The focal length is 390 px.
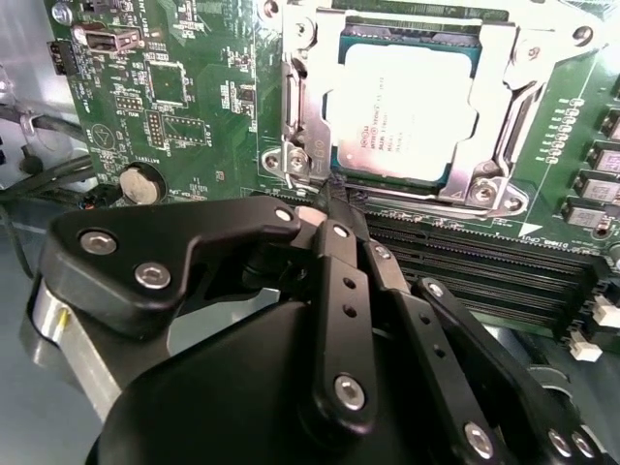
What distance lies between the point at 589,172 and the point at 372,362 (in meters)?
0.107

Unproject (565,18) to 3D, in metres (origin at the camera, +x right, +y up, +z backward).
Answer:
(0.072, 0.059, -0.106)

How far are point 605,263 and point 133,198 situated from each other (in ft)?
0.663

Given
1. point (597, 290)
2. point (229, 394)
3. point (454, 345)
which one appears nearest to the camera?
point (229, 394)

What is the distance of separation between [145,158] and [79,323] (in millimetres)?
126

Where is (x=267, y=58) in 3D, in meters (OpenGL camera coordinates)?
(-0.014, 0.061, -0.137)

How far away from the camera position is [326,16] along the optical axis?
11.9 centimetres

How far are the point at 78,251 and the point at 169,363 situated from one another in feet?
0.085

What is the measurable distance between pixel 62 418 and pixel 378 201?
0.478ft

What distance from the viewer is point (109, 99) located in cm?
16.6

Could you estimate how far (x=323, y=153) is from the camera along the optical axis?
0.143m

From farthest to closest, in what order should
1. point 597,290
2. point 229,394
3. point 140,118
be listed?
point 140,118, point 597,290, point 229,394

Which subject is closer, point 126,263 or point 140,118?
point 126,263

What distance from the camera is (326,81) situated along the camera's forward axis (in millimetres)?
129

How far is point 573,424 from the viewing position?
8.3 cm

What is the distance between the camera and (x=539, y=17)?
107 mm

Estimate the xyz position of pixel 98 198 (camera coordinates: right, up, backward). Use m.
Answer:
(-0.101, 0.016, -0.183)

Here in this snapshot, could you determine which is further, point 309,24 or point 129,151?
point 129,151

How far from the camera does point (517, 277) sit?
152 millimetres

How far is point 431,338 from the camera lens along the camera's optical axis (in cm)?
8.6

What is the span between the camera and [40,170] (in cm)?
22.4

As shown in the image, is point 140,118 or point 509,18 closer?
point 509,18

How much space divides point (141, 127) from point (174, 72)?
3.3 cm
